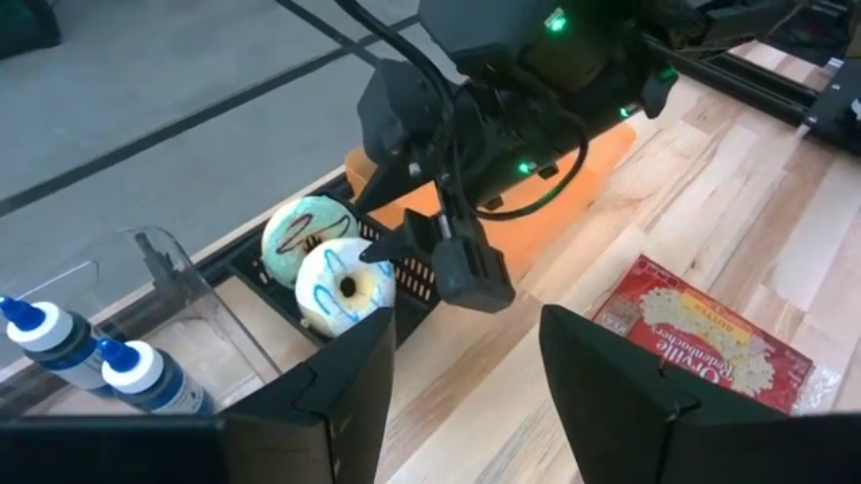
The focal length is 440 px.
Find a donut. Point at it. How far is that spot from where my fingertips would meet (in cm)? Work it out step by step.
Where the fingertips would meet: pixel (473, 322), depth ~ 11.0 cm
Donut: pixel (312, 219), depth ~ 35.7 cm
Ahead = object depth - fingertip depth = 35.7 - 11.0 = 24.7 cm
Right of the fingertips ~ -10.9 cm
Down from the fingertips ~ -4.1 cm
Straight-line distance = sqrt(ahead**2 + right**2 + down**2) = sqrt(24.7**2 + (-10.9)**2 + (-4.1)**2) = 27.3 cm
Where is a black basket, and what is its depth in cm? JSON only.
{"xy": [417, 300], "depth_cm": 39.5}
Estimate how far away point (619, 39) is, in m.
0.20
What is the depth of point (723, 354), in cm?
36.8
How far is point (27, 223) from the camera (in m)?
1.46
